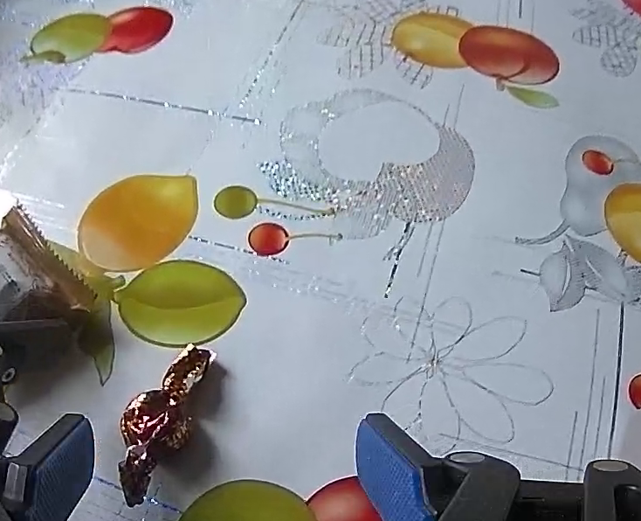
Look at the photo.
- farther item, the spot at pixel (423, 158) vs the spot at pixel (305, 498): The spot at pixel (423, 158)
- Euclidean distance the spot at pixel (172, 285) to the spot at pixel (412, 476): 0.18 m
- extra camera distance the spot at pixel (343, 9) compared to the spot at pixel (412, 476): 0.28 m
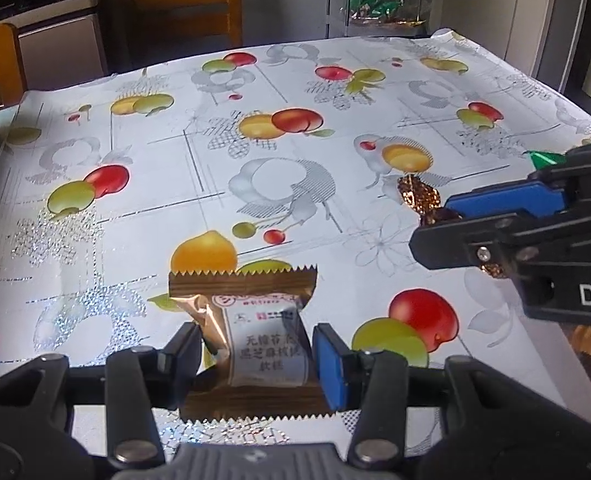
- farther item, the spot at pixel (368, 396) vs the spot at pixel (208, 166): The spot at pixel (208, 166)
- Euclidean distance the spot at pixel (154, 138) to the spot at pixel (58, 332): 0.26 m
- extra camera distance the spot at pixel (154, 138) compared to the spot at pixel (58, 332): 0.18 m
